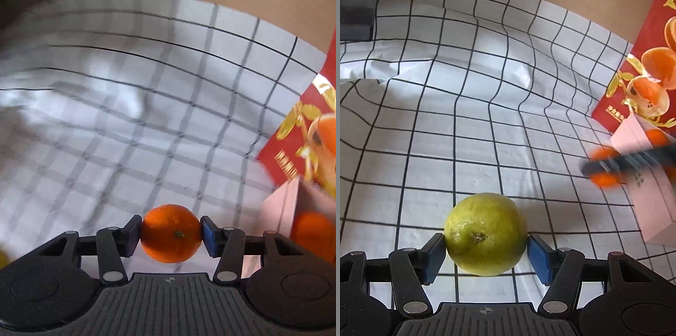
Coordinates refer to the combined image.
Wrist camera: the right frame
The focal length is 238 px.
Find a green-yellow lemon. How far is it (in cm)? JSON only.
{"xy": [486, 233], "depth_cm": 12.6}
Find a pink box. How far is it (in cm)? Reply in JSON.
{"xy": [655, 200], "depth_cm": 24.2}
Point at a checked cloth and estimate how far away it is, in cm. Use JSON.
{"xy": [389, 130], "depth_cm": 24.2}
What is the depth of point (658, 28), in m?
0.234
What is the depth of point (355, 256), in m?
0.084
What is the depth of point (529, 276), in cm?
18.5
